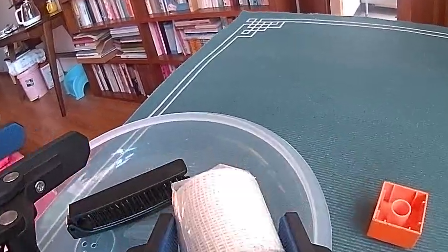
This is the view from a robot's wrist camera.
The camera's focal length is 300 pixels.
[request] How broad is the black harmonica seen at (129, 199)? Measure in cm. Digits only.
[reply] 2.9
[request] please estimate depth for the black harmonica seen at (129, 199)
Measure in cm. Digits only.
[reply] 19.6
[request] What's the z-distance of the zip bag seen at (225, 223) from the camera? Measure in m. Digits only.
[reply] 0.096
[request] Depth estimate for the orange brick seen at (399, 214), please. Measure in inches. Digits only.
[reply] 6.1
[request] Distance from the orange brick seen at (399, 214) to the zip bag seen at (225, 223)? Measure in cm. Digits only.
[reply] 12.2
